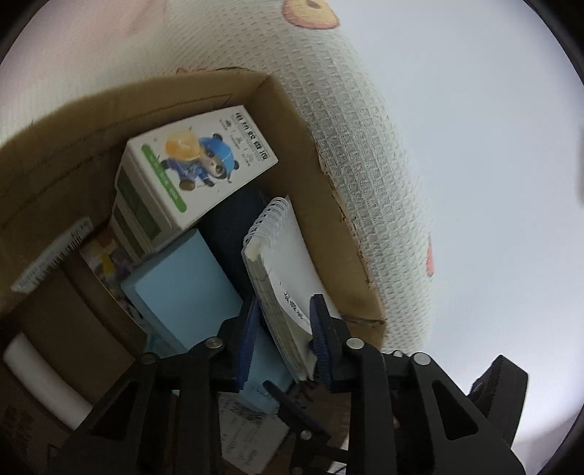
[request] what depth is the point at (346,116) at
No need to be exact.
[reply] Around 143 mm.
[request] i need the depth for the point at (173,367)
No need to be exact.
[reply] Around 64 mm.
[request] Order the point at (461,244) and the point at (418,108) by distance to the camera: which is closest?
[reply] The point at (418,108).
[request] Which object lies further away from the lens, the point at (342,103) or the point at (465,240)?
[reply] The point at (465,240).
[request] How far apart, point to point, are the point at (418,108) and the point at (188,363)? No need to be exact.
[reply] Around 275 mm.
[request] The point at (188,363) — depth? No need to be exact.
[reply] Around 63 mm.
